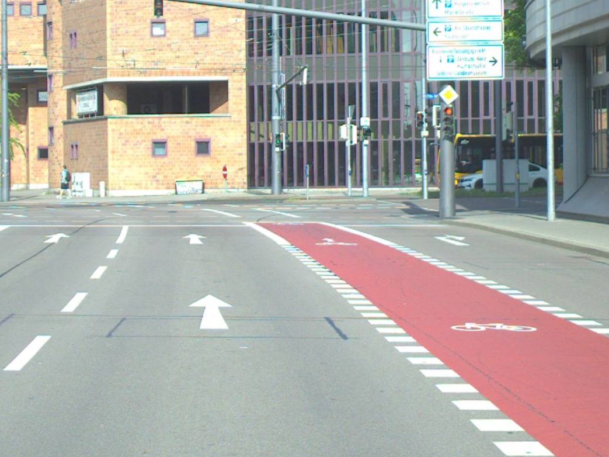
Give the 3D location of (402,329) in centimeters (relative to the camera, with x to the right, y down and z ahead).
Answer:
(92, 94, 1898)

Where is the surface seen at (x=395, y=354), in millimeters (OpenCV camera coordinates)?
(742, 1024, 16430)

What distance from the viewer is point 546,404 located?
1292 centimetres

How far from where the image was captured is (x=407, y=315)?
20.4 metres

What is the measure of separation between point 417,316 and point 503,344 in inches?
122

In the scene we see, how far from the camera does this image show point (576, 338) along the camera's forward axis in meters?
18.2

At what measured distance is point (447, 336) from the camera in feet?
59.7

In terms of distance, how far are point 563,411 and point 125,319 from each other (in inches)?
314

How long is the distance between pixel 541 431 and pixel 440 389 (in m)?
2.25

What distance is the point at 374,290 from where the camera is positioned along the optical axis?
81.3ft

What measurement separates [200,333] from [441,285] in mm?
8374

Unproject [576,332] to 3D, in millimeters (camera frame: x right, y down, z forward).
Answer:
(2558, 966, 18887)

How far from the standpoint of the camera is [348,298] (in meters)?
23.2

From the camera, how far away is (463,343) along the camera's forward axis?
17.4m

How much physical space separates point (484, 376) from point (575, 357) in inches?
64.9

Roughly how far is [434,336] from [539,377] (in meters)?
3.57

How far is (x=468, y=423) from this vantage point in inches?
467

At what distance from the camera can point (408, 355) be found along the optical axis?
1645 cm
